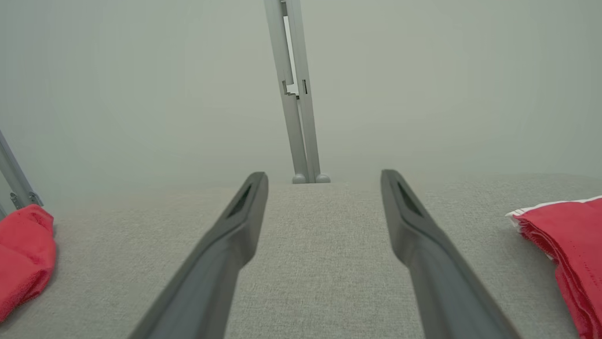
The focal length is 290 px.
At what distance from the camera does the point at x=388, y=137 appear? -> Estimated at 71.6 centimeters.
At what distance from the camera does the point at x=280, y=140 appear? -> Estimated at 78.3 centimeters.
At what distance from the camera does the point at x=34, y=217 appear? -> Estimated at 43.8 centimeters.
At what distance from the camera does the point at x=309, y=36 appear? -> Estimated at 64.9 centimeters.
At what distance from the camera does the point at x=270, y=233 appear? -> Estimated at 36.6 centimeters.
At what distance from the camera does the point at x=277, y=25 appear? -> Estimated at 65.8 centimeters.
